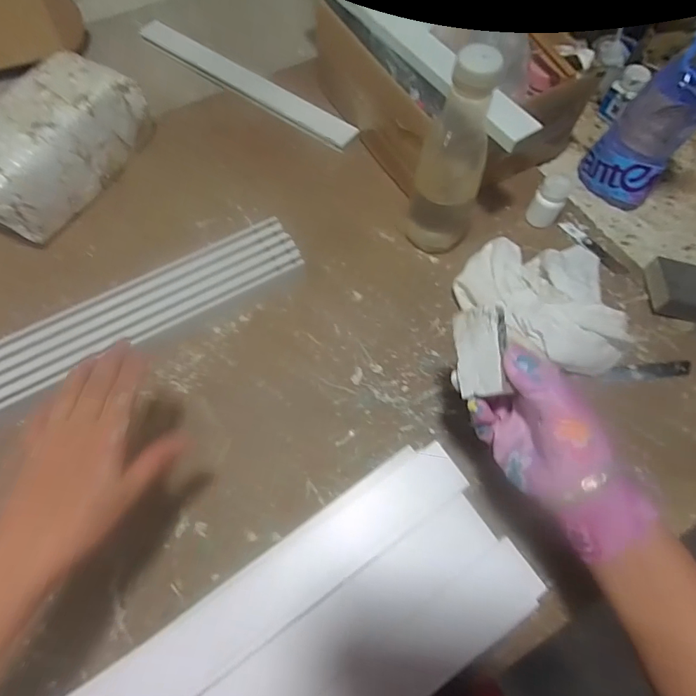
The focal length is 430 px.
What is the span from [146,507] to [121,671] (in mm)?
148

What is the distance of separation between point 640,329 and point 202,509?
538 millimetres

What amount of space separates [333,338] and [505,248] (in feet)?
0.766

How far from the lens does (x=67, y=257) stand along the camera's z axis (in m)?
0.558

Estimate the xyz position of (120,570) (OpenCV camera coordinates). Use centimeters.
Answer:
(-21.4, 20.9, 40.0)

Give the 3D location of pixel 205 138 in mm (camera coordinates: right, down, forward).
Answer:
(-210, -309, 628)

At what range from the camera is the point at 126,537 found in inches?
16.07

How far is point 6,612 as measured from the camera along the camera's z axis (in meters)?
0.235

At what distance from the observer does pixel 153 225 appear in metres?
0.567

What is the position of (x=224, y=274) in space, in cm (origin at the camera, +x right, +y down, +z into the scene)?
(-14.4, -8.5, 49.3)

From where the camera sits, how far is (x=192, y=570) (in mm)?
406

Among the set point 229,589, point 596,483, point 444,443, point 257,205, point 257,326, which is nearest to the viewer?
point 596,483

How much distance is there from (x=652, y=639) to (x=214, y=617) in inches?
11.20

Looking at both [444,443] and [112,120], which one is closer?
[444,443]

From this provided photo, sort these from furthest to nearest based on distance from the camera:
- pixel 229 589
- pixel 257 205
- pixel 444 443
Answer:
pixel 257 205 > pixel 444 443 > pixel 229 589

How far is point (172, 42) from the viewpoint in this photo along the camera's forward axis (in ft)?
2.270

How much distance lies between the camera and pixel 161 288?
0.485 metres

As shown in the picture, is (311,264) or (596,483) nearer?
(596,483)

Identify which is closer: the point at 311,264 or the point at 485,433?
the point at 485,433

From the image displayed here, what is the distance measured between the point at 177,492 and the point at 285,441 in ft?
0.388

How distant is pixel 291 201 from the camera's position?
23.36 inches

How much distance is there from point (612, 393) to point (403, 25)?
0.522 m

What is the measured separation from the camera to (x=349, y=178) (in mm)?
596
